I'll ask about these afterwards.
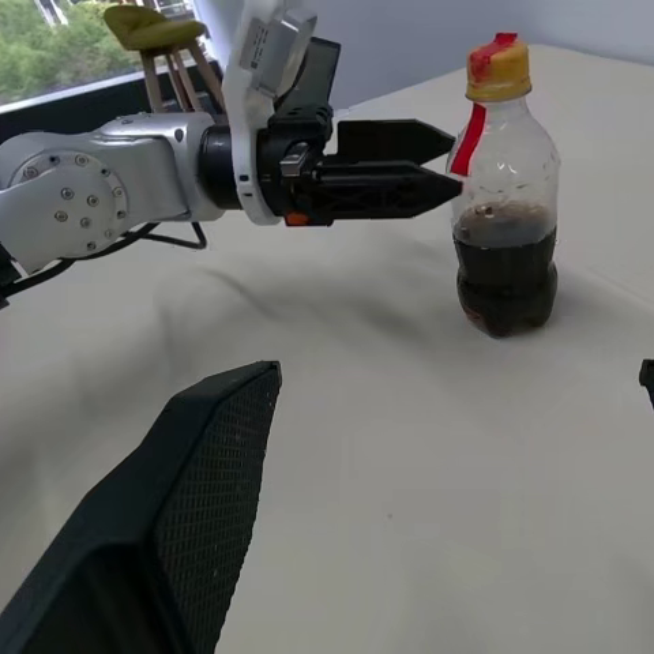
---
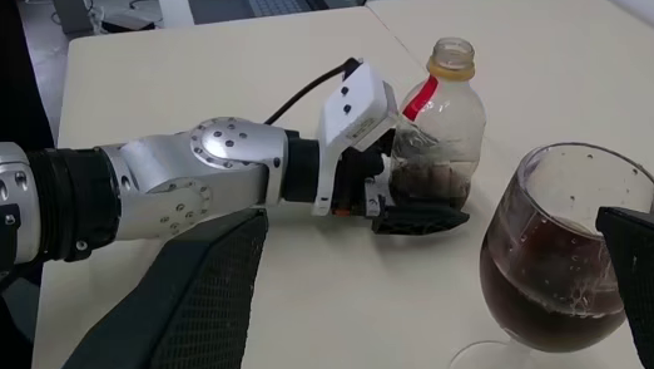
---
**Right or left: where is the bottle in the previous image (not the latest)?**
right

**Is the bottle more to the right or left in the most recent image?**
right

